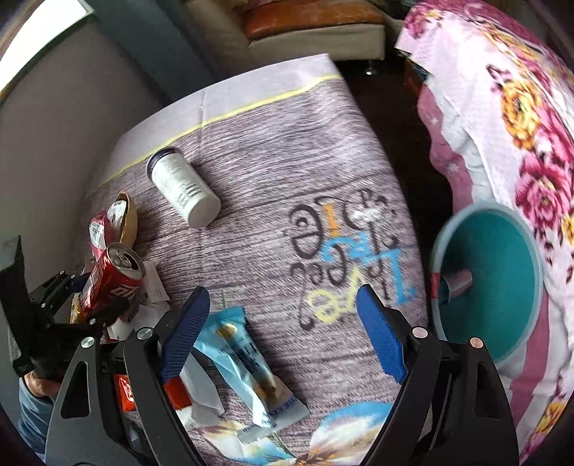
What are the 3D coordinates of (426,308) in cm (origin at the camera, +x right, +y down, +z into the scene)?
(13.7, 7.5, 17.0)

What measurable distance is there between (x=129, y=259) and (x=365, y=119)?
317 millimetres

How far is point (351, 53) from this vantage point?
75.8cm

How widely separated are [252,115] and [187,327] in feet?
0.946

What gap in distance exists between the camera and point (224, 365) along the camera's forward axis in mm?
156

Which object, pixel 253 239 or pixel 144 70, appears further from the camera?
pixel 144 70

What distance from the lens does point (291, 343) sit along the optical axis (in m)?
0.180

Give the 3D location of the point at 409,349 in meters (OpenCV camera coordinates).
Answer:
(0.048, 0.045, 0.065)

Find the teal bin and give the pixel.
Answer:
[494,286]

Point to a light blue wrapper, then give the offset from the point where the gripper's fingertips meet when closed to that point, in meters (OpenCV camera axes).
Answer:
[248,358], offset (-0.032, 0.075, 0.038)

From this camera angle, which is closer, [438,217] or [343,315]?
[343,315]

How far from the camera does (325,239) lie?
0.203m

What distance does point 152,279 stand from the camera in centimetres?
22.2

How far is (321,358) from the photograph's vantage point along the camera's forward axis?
0.169 m

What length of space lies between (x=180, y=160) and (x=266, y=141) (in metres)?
0.109

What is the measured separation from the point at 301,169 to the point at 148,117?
2.590ft

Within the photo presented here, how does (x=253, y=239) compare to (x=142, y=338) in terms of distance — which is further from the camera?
(x=253, y=239)

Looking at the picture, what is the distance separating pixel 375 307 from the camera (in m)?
0.095

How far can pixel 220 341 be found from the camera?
0.165m
